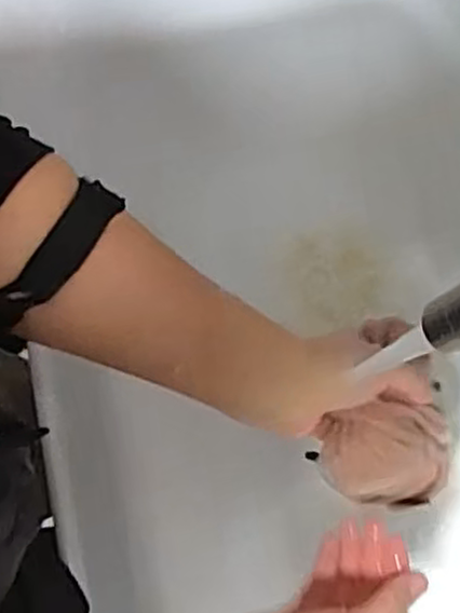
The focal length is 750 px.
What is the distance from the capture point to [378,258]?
26.60 inches

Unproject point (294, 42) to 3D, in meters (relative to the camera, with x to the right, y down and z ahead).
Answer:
(0.053, -0.218, 0.594)

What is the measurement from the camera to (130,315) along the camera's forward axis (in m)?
0.39

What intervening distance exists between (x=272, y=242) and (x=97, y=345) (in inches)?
12.33

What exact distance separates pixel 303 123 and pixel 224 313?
0.921 ft

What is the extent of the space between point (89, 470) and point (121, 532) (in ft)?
0.16

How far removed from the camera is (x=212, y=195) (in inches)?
26.54

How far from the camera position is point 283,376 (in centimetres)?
43.2

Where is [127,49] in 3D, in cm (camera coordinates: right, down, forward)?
(-8.2, -21.2, 60.6)

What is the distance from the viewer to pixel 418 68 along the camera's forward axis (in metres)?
0.59

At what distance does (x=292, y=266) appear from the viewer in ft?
2.26

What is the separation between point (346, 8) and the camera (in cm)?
57.3

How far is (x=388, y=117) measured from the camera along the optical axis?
2.031ft

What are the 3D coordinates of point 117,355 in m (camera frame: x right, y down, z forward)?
(-0.057, 0.024, 0.408)

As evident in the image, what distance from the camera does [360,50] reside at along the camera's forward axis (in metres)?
0.59
